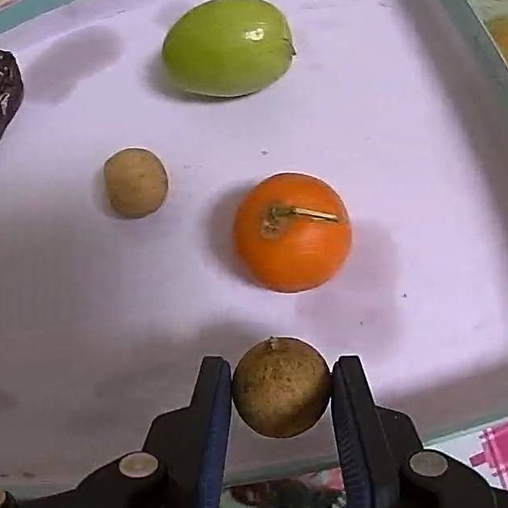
Operator: Between the small tan fruit @ (x=135, y=183) and the small round brown fruit @ (x=281, y=388), which is nearer the lens?
Robot: The small round brown fruit
Operator: how far is it the small tan fruit @ (x=135, y=183) to the small round brown fruit @ (x=281, y=388)
Robot: About 9.1 centimeters
Operator: Determine the physical width of the small tan fruit @ (x=135, y=183).
Robot: About 2.3 centimeters
